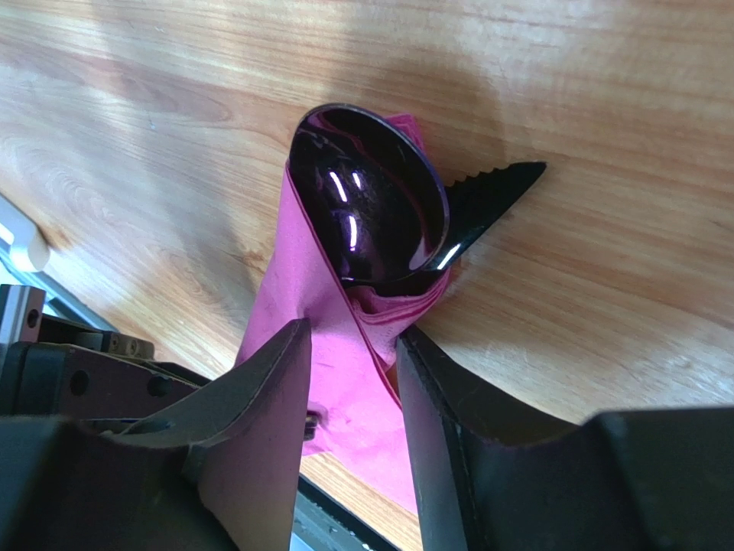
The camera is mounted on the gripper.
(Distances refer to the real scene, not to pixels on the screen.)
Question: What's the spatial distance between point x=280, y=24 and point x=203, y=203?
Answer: 9.3 cm

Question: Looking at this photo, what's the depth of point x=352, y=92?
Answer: 10.9 cm

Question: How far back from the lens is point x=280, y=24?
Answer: 11.0 cm

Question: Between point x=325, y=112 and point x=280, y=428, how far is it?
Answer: 6.2 cm

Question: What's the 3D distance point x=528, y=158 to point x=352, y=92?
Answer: 4.2 cm

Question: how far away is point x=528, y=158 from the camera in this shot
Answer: 9.2 cm

